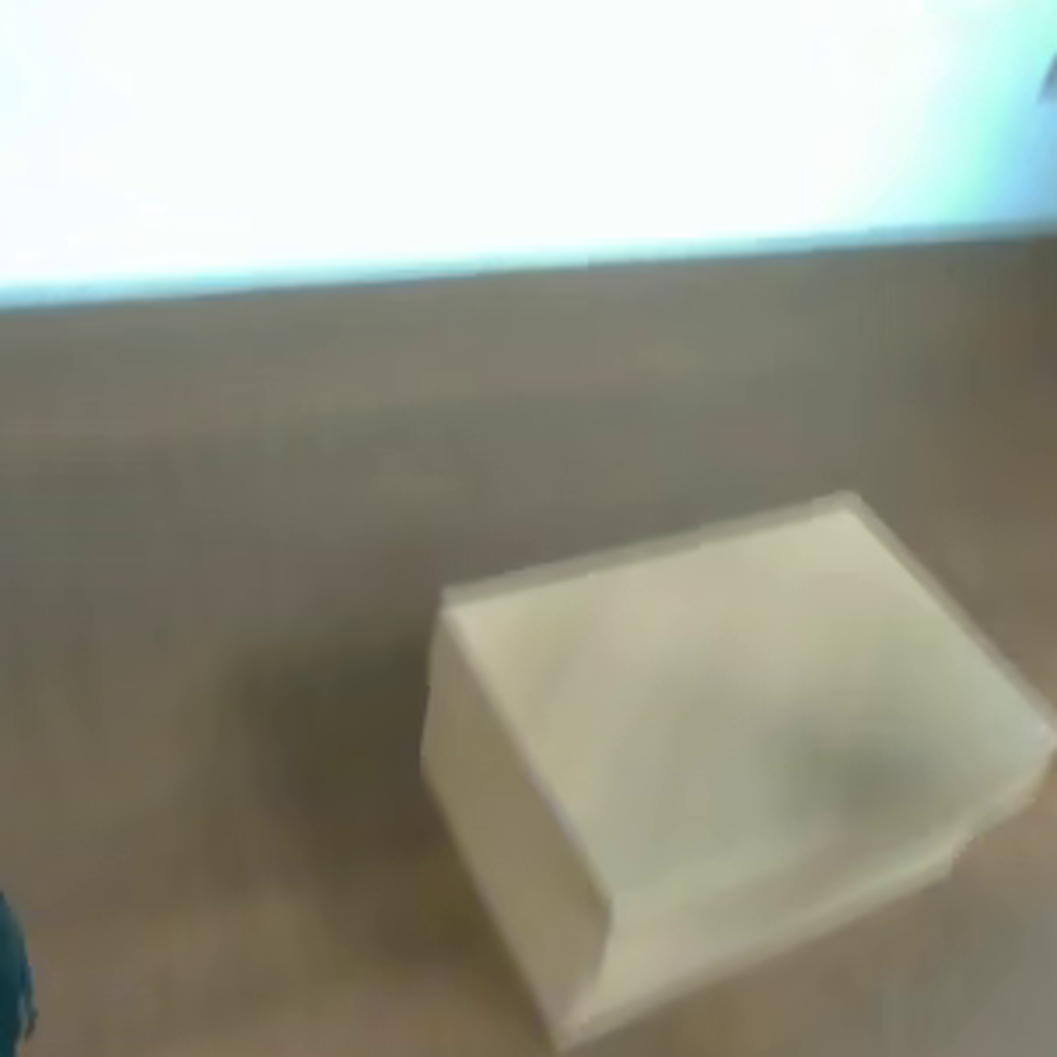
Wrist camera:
### Set the gripper width for the container: how wide is it?
[A] 5.0 in
[B] 8.7 in
[C] 15.1 in
[D] 26.2 in
B

